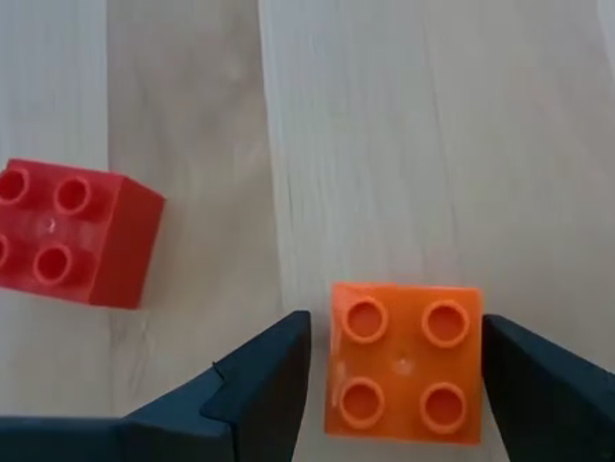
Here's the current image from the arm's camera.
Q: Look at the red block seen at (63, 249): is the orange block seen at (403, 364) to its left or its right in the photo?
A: right
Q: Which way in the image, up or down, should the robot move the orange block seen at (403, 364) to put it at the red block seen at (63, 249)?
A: up
